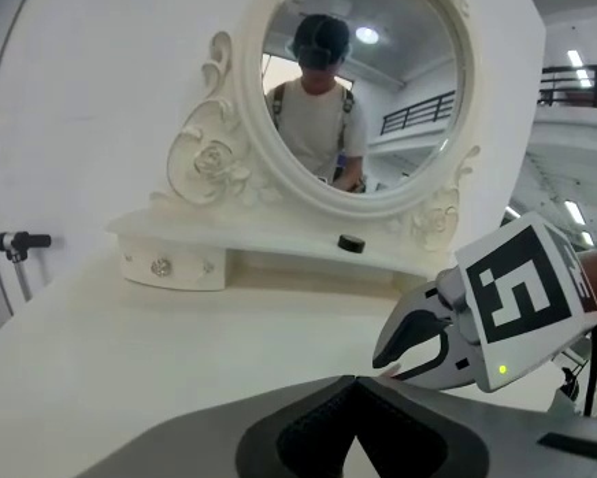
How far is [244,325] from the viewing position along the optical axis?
0.26 meters

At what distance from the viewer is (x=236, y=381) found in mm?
176

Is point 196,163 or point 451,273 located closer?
point 451,273

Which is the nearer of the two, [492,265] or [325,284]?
[492,265]

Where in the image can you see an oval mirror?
[363, 77]

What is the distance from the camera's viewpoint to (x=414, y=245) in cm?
46.2

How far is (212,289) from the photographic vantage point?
31.7 centimetres

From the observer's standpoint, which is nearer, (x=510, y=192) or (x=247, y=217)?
(x=247, y=217)

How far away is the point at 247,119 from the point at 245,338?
1.104 ft

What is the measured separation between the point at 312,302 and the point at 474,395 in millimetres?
288

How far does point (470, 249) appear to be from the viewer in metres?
0.10

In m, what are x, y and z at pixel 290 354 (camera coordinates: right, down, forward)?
(-0.014, 0.133, 0.222)

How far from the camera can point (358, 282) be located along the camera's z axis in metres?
0.45

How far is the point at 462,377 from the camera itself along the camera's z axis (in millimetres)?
97

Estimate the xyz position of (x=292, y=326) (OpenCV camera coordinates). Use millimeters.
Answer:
(-12, 120, 272)

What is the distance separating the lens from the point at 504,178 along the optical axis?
47.6 centimetres

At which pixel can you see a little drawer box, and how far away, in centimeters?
(164, 265), 28.3 centimeters

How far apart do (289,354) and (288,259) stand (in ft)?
0.77

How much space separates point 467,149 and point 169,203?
64.6 centimetres
